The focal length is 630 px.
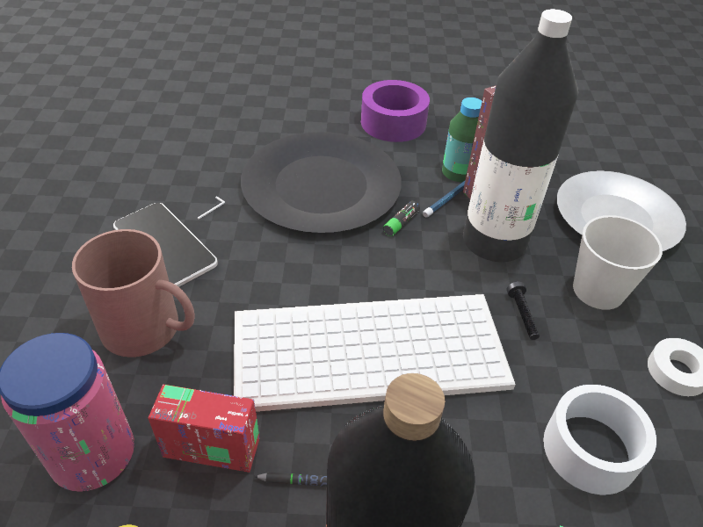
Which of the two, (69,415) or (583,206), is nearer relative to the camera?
(69,415)

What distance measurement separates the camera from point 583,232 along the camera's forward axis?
0.743 m

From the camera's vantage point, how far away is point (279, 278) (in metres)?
0.792

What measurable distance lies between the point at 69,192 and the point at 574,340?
27.74 inches

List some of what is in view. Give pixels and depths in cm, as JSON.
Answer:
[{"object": "box", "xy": [206, 428], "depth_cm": 56.2}, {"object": "plate", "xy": [622, 201], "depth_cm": 91.6}, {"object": "mug", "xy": [134, 306], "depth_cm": 64.6}]

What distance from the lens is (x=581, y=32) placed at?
130.2 centimetres

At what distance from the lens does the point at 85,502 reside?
587 mm

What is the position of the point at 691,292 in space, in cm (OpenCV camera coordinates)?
(43.2, 3.7, 80.1)

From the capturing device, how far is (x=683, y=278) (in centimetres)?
81.7

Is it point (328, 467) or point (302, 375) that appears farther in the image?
point (302, 375)

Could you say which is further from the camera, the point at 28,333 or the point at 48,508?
the point at 28,333

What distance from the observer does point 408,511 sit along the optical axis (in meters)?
0.337

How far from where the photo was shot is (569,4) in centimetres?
139.2

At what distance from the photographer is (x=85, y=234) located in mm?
834

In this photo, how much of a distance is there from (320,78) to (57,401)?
79.8 centimetres

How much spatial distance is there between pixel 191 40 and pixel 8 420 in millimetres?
823

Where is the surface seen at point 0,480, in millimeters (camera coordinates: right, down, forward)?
(-334, 206, 599)

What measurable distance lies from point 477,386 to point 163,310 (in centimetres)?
35.0
